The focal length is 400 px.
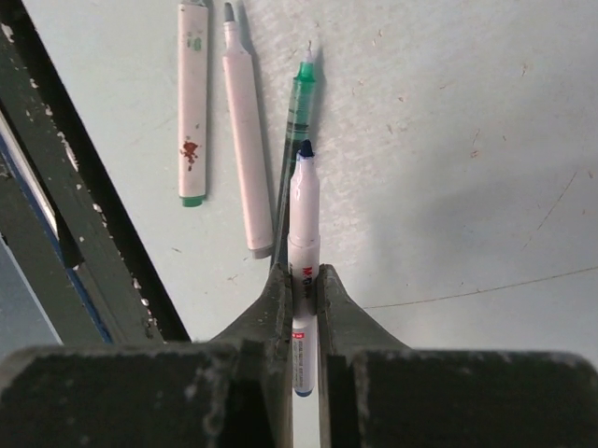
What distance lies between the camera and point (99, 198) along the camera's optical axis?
252 mm

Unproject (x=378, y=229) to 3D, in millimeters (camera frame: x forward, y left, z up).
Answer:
(173, -35, -2)

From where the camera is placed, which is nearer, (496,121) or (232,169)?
(496,121)

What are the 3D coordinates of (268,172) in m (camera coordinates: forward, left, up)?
(0.188, 0.014, 0.024)

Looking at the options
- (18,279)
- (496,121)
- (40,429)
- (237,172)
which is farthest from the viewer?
(18,279)

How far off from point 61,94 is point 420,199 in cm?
21.5

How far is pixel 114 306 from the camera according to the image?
28.2 cm

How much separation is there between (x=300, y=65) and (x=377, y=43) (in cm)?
3.1

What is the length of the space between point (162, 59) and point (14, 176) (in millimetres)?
159

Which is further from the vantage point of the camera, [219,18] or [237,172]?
[237,172]

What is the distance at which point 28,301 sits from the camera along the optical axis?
1.085ft

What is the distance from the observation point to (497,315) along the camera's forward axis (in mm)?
162

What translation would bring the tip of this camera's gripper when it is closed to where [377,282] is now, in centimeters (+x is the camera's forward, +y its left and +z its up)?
(3.3, -3.3, -0.8)

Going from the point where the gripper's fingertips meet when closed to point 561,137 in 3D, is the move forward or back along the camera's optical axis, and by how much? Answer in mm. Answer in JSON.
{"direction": "back", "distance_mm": 18}

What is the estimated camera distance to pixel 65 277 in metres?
0.289

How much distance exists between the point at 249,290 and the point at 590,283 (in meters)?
0.155

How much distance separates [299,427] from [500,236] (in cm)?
16.8

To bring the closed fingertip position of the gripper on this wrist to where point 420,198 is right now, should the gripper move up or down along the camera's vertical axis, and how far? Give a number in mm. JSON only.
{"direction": "up", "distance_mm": 28}

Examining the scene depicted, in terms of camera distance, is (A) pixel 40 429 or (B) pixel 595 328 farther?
(B) pixel 595 328

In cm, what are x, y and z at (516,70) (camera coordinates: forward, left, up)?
(13.1, -7.2, 5.1)

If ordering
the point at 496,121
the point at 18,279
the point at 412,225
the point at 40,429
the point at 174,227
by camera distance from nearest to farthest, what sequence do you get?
the point at 40,429, the point at 496,121, the point at 412,225, the point at 174,227, the point at 18,279

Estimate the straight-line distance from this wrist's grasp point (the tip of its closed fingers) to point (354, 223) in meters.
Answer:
0.040

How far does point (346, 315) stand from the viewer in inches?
3.71

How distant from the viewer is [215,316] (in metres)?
0.241

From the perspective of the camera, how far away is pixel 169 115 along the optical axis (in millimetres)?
204

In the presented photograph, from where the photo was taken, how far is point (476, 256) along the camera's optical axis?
0.158m

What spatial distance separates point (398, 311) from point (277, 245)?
0.063 meters
